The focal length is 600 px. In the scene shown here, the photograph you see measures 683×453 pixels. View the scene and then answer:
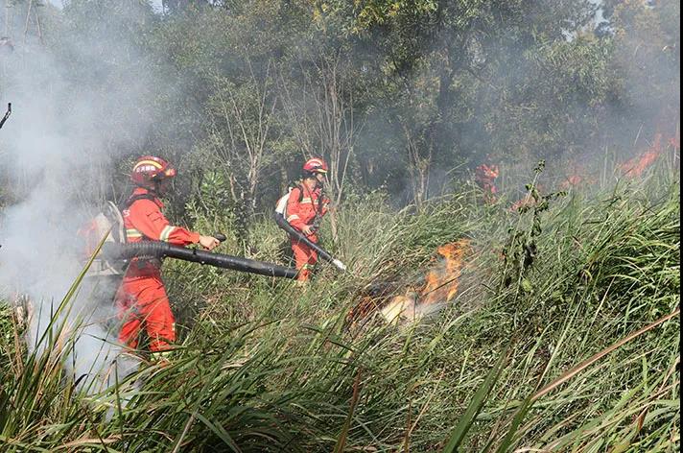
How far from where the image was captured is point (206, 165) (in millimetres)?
9828

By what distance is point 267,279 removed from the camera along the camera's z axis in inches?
199

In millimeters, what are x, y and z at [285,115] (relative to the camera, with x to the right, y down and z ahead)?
(-878, -1733, 9430)

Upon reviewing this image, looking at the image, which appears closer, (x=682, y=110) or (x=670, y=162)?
(x=682, y=110)

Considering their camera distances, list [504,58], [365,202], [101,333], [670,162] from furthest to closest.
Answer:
[504,58] > [365,202] > [670,162] > [101,333]

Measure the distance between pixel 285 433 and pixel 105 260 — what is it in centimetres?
222

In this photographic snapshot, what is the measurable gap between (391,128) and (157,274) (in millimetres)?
6261

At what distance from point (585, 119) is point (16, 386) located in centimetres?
844

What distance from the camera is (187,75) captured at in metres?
9.12

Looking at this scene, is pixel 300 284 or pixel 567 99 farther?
pixel 567 99

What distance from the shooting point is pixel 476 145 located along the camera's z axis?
9.30 metres

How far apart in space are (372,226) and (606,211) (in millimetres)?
2242

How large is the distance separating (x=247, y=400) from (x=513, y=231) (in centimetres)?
195

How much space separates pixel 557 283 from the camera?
3125 mm

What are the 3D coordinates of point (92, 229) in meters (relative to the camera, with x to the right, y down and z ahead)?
(-1.53, 0.02, 3.70)

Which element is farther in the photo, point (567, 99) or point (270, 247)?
point (567, 99)

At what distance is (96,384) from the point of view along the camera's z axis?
2.33 meters

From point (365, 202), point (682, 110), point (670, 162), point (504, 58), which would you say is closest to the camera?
point (682, 110)

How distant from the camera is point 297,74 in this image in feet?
29.0

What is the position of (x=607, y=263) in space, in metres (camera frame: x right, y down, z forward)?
(1.39, 0.19, 3.14)

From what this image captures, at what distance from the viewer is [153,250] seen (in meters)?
3.92

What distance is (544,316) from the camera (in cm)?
311

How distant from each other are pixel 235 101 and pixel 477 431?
25.9 feet
